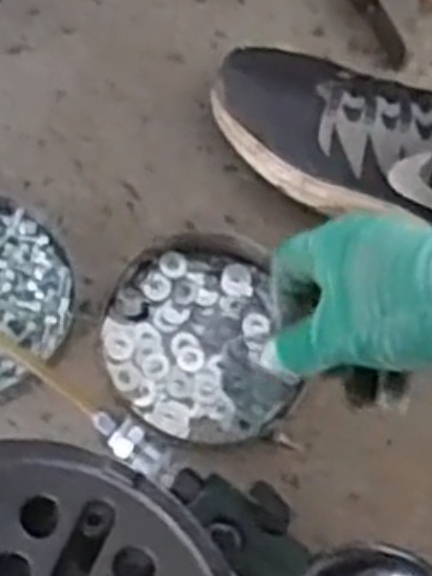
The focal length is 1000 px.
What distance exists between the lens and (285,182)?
0.663 meters

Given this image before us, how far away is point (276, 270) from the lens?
564mm

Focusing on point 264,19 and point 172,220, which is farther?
point 264,19

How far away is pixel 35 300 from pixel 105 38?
0.213m

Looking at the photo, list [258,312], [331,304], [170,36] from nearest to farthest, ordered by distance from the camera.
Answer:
[331,304]
[258,312]
[170,36]

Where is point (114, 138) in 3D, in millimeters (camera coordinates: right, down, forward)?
(-71, -105, 692)

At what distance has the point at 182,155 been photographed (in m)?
0.694

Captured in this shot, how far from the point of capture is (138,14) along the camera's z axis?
0.727 metres

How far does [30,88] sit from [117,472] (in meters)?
0.443

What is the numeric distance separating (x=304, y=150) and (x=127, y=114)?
130 mm

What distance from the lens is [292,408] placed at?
0.639m

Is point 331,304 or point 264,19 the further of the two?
point 264,19

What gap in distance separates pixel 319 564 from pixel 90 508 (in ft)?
0.339

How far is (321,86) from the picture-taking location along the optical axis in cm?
63.5

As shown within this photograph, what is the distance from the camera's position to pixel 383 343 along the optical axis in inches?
19.55

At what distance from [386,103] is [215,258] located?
0.483 feet

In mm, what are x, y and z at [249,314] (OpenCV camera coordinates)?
(21, 16, 654)

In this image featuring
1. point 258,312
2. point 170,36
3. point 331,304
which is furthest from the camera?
point 170,36

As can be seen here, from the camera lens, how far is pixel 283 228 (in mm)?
682

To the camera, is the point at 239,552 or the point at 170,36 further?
the point at 170,36

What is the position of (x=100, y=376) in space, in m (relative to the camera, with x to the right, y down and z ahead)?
(-0.072, 0.054, 0.627)

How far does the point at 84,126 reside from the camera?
69.1cm

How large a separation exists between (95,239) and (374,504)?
0.237m
